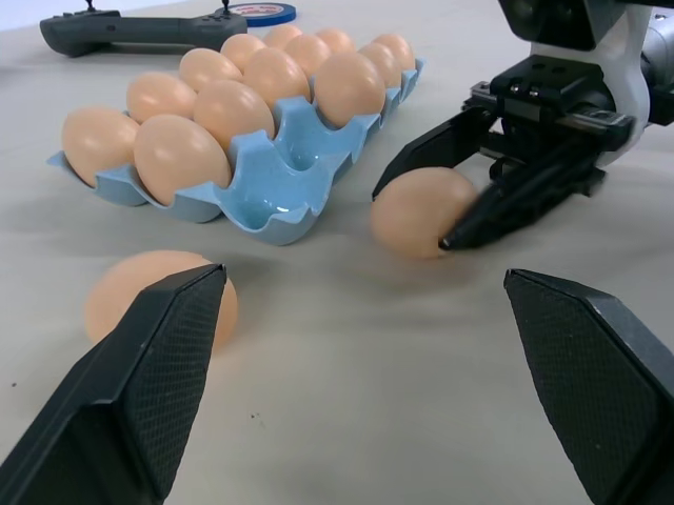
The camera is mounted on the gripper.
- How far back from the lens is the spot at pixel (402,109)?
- Roughly 13.1 in from the viewpoint.
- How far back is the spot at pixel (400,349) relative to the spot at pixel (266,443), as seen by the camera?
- That's about 1.0 in.
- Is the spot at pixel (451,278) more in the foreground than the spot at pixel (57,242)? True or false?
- true
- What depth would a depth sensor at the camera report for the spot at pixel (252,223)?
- 7.6 in from the camera.
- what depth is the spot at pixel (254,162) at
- Estimated at 7.8 in.
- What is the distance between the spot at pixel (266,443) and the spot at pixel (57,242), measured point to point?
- Somewhere around 6.5 in.
